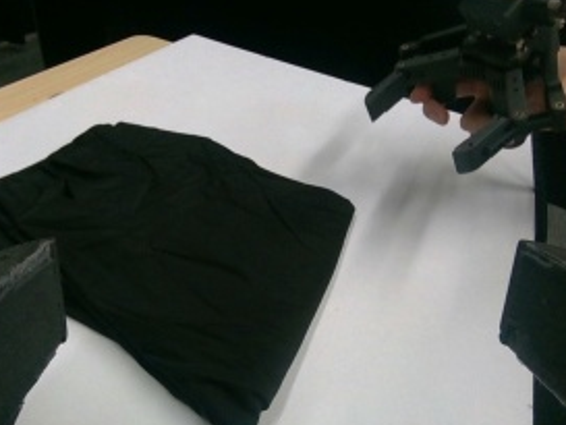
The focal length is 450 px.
**Question:** Less than 40 centimetres between the lens and the spot at 479,367?
**Answer:** yes

**Question:** Less than 20 centimetres between the lens and the spot at 386,92?
**Answer:** no

**Question:** Less than 20 centimetres between the lens and the spot at 498,295?
**Answer:** no

**Question:** Less than 20 centimetres between the lens and the spot at 193,125?
**Answer:** no

**Question:** Less than 20 centimetres between the lens and the spot at 241,357?
**Answer:** no

**Question:** Less than 20 centimetres between the lens and the spot at 423,104?
**Answer:** no

**Question:** What distance is the spot at 249,386 from the camera at (centimeters)?
**Answer:** 24.5

**Question:** Tell me how far it is between the spot at 386,92 and the spot at 479,367. Use centimeters.
**Answer:** 22.3

